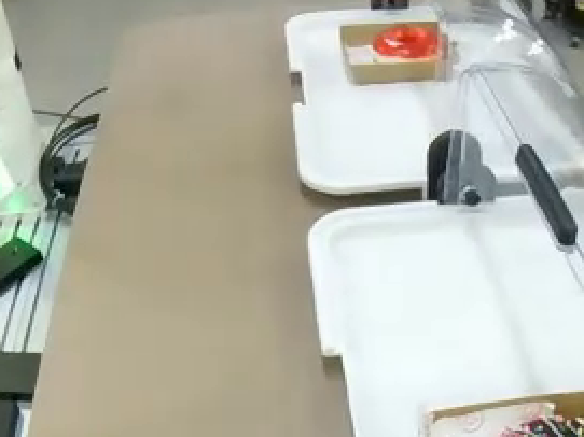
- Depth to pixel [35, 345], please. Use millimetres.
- 862 mm.
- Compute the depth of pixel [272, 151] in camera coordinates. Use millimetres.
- 871 mm.
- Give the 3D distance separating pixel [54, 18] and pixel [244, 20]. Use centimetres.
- 256.8 cm.
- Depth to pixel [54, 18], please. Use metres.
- 3.454 m.
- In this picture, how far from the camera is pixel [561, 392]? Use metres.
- 0.516 m.
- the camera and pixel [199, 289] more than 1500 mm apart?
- No.
